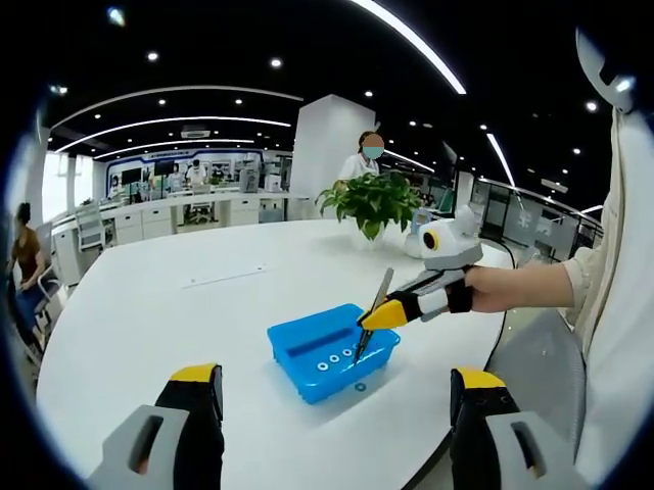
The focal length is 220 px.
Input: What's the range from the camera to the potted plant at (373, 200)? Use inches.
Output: About 28.0in from the camera.
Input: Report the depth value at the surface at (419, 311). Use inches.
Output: It's roughly 8.7in from the lens.
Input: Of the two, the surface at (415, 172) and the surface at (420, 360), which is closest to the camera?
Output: The surface at (420, 360) sits closer.
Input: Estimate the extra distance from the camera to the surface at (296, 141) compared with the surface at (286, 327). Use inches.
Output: 109.5in more distance.
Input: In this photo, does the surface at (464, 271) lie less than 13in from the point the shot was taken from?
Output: yep
